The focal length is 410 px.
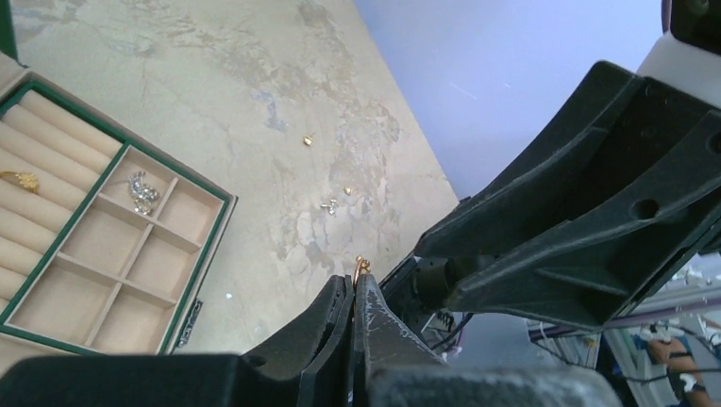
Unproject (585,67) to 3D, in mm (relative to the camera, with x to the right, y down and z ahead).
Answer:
(360, -218, 636)

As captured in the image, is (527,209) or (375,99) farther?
(375,99)

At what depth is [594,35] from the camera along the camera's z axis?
0.62 meters

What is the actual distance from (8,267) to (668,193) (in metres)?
0.33

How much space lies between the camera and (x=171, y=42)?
44.5 cm

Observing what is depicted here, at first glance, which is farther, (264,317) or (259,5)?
(259,5)

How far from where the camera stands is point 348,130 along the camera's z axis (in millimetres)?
620

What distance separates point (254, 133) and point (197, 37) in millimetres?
126

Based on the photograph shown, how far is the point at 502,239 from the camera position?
0.20m

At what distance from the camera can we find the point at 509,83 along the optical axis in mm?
704

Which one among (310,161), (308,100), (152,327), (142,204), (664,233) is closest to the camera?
(664,233)

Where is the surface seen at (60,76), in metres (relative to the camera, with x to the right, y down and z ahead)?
(-0.252, -0.106, 0.350)

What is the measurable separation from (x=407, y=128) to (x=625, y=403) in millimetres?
1143

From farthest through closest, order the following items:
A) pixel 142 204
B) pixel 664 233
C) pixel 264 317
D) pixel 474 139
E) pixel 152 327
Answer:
pixel 474 139 > pixel 264 317 > pixel 142 204 > pixel 152 327 > pixel 664 233

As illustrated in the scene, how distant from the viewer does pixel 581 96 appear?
182mm

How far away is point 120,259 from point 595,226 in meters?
0.30

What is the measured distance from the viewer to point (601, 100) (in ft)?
0.57

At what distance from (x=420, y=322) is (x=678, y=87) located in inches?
17.58

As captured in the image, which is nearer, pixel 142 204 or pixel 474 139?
pixel 142 204

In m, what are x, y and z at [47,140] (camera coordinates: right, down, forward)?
(-0.208, -0.042, 0.276)

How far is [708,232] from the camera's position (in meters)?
0.16

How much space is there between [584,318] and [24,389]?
0.651 feet

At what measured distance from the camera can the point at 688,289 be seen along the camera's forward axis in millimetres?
627
